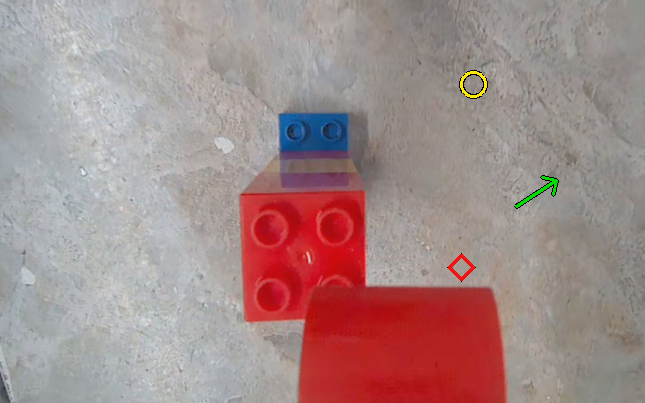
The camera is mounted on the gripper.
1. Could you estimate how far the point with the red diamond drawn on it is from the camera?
285 millimetres
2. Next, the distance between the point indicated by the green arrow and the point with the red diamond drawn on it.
67 millimetres
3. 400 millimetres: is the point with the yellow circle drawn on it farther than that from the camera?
no
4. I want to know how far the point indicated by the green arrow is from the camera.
276 millimetres
